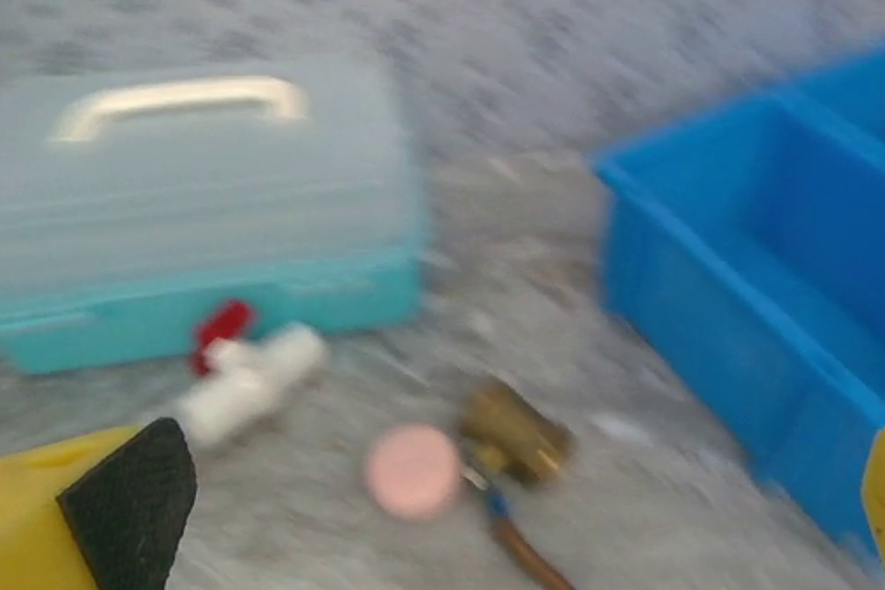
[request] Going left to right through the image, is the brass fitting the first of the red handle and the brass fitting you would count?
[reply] No
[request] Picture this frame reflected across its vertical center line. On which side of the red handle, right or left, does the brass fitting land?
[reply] Left
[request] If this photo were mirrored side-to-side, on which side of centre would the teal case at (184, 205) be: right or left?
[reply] Right
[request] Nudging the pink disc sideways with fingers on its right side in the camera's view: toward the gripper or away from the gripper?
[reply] Away from the gripper
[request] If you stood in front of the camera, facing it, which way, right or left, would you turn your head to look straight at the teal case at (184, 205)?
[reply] Right
